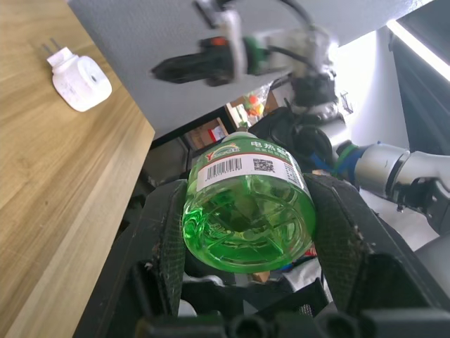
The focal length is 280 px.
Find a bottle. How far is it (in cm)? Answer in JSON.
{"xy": [249, 215], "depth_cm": 8.6}
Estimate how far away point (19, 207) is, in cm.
24.6
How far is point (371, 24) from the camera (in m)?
0.802
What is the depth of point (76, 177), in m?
0.328
